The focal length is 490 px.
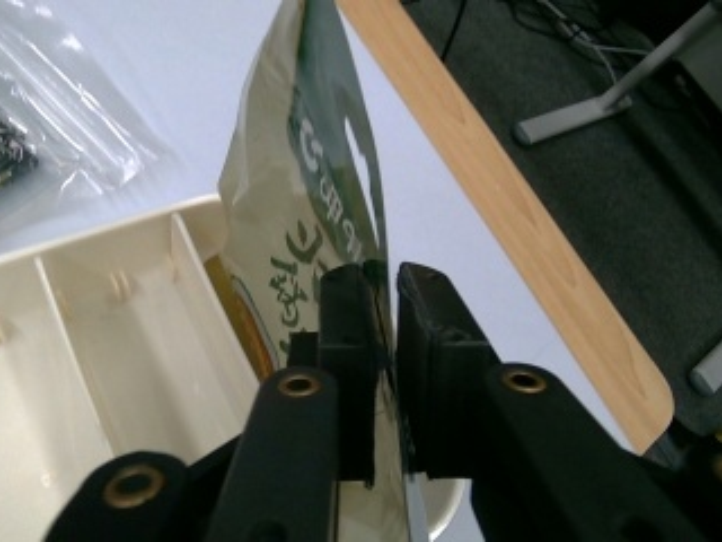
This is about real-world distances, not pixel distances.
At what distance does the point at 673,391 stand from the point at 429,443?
1.41 meters

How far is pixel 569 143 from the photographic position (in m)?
1.48

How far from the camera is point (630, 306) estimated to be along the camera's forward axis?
1.33m

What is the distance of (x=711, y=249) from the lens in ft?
5.02

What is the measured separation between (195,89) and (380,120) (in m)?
0.12

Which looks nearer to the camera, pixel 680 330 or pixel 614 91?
pixel 680 330

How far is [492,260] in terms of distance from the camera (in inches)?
12.21

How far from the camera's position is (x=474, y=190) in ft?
1.13

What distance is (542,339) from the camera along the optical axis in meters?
0.30

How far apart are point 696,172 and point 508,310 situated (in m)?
1.72

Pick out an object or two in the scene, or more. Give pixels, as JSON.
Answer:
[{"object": "green-and-tan packet", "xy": [312, 215]}]

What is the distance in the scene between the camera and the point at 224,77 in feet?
0.94

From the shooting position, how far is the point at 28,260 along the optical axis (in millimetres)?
167

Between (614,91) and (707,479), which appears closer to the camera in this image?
(707,479)

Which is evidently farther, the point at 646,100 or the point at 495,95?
the point at 646,100

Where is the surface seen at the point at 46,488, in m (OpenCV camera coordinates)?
(-0.121, 0.084, 0.182)

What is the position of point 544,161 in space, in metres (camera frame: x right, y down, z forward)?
(0.520, -0.311, 1.416)

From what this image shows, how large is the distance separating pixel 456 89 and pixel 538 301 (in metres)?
0.18
